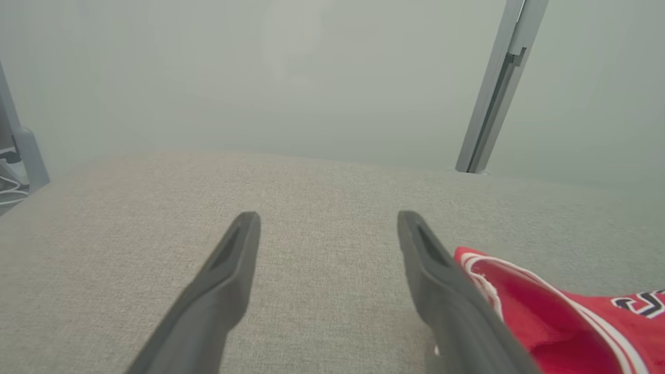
The Euclidean distance from pixel column 291, row 296 to the wall at column 306, row 55 measures 491 millimetres.
The Euclidean distance from pixel column 662, row 67 to pixel column 10, row 327 measures 970 millimetres.
The Euclidean distance from pixel column 396, row 48 to pixel column 33, row 370 measures 615 millimetres.
